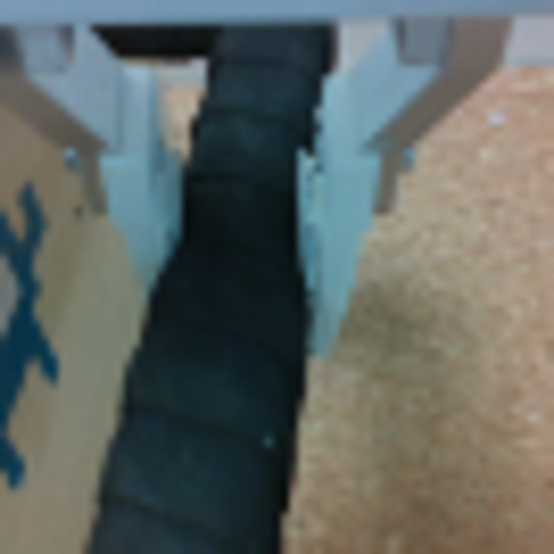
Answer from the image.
**Question:** Distance of the spot at (491, 475) from the lens?
**Answer:** roughly 0.294 meters

**Question:** The spot at (475, 458) — depth?
**Answer:** roughly 0.298 meters

**Question:** Quick one: depth of the spot at (516, 376)?
**Answer:** roughly 0.319 meters

